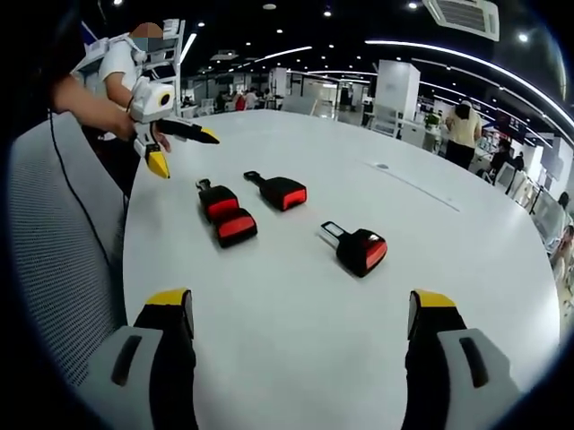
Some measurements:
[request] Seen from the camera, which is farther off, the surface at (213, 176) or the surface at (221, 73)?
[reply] surface at (221, 73)
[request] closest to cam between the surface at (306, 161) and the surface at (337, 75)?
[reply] surface at (306, 161)
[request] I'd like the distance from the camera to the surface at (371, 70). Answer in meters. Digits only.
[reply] 4.71
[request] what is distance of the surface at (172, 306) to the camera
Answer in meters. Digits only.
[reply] 0.08
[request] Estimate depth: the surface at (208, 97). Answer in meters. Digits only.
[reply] 5.62
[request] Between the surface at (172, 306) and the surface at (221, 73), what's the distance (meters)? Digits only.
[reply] 8.26
